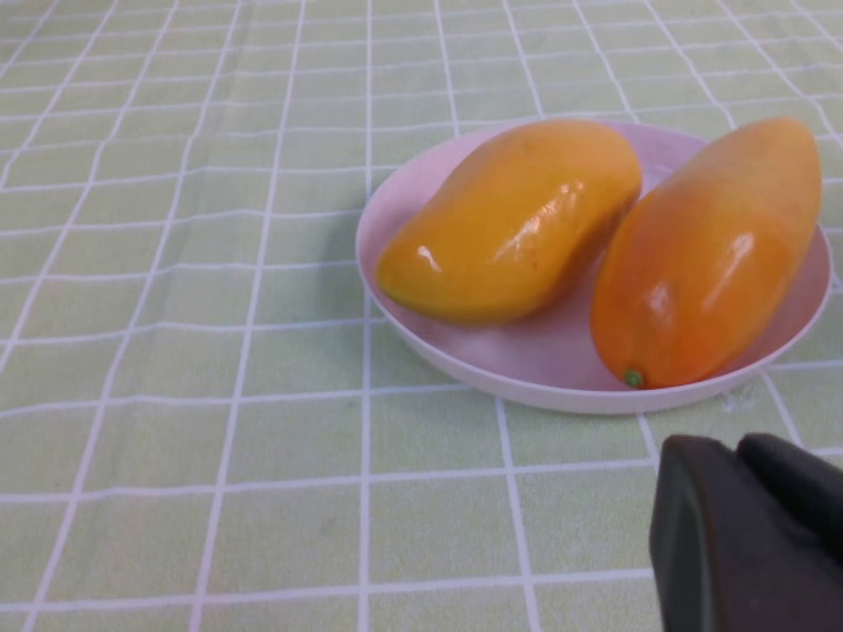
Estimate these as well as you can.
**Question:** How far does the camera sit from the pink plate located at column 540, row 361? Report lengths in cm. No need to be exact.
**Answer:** around 29 cm

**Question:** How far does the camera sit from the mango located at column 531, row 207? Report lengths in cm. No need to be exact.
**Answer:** around 28 cm

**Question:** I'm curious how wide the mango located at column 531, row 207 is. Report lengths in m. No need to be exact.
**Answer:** around 0.06 m

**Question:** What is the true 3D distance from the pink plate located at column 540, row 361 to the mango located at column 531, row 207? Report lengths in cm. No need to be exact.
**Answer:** around 6 cm

